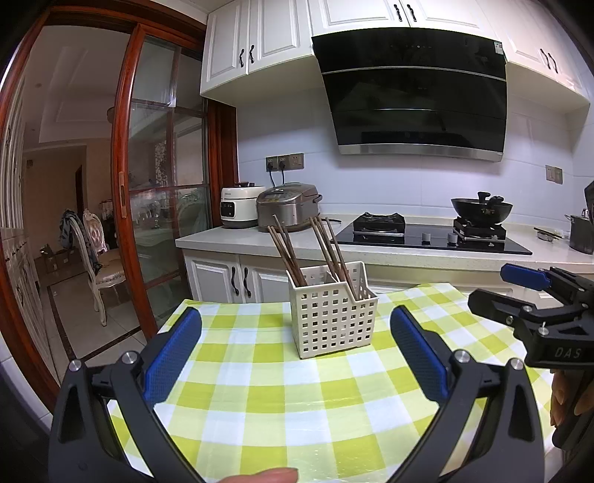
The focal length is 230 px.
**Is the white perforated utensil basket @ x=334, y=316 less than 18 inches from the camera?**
yes

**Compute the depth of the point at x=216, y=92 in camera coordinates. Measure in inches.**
42.5 inches

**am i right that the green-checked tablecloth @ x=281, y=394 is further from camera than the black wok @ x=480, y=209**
no

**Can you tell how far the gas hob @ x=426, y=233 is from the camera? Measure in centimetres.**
68.4 centimetres

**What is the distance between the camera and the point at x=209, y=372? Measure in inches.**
13.3 inches

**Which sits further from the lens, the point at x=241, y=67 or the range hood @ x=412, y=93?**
the point at x=241, y=67

